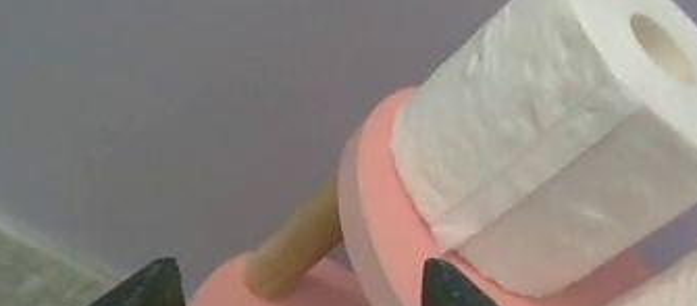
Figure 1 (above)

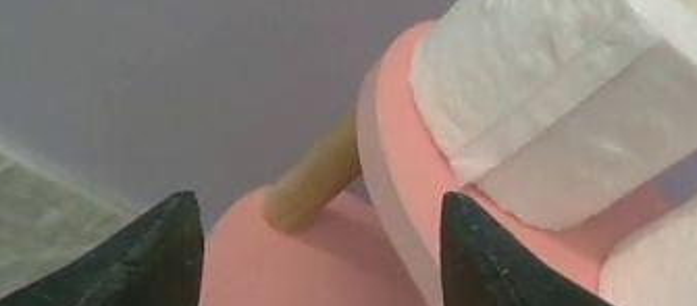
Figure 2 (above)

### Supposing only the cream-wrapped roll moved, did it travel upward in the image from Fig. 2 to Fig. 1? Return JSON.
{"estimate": "no"}

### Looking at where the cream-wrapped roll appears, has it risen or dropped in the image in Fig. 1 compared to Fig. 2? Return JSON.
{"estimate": "dropped"}

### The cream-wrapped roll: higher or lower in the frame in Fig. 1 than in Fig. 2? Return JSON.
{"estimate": "lower"}

